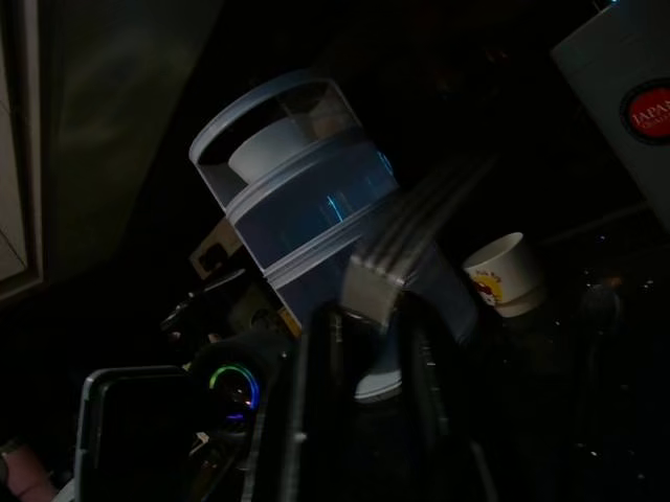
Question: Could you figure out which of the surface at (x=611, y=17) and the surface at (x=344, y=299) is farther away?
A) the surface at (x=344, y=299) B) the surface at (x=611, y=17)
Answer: B)

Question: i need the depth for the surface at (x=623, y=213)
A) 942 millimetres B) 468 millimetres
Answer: B)

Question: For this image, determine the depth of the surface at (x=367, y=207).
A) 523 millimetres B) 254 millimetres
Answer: A)

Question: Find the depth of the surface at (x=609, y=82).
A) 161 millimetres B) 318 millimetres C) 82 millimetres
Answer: B)

